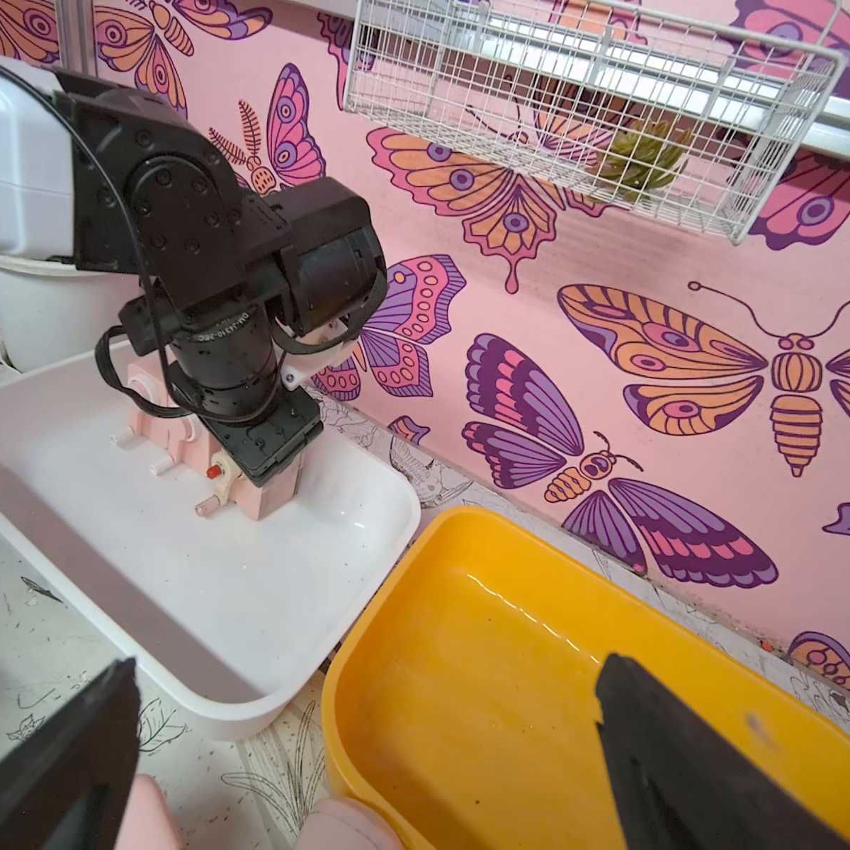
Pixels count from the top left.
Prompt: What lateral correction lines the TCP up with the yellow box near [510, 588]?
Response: right: 12.6 centimetres

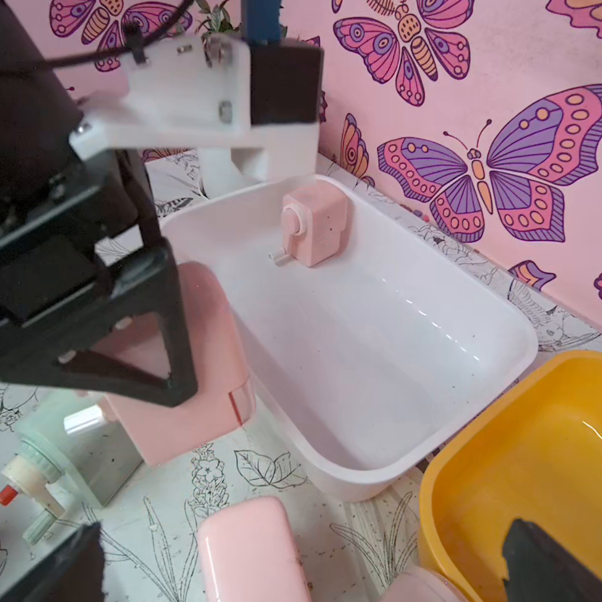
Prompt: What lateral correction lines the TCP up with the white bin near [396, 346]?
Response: right: 9.5 centimetres

